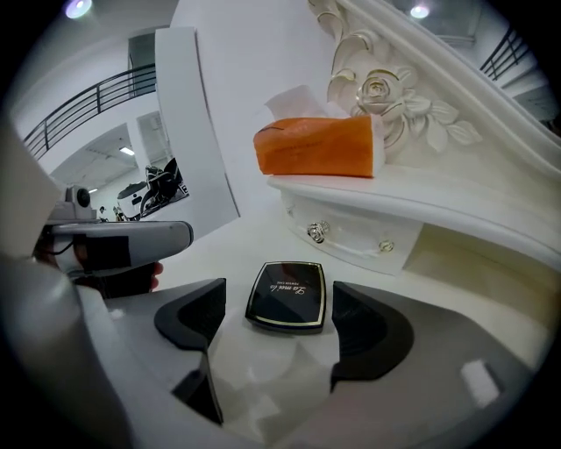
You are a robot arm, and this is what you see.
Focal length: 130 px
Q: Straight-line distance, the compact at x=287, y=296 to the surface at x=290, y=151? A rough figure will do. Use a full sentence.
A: The 3D distance between the compact at x=287, y=296 and the surface at x=290, y=151 comes to 6 inches.
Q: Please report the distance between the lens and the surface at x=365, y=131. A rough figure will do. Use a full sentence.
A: Seen from the camera, the surface at x=365, y=131 lies at a depth of 3 inches.
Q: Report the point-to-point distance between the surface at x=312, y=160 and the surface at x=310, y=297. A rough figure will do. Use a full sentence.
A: The Euclidean distance from the surface at x=312, y=160 to the surface at x=310, y=297 measures 5 inches.
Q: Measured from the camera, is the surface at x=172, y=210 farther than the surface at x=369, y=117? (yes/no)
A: Yes
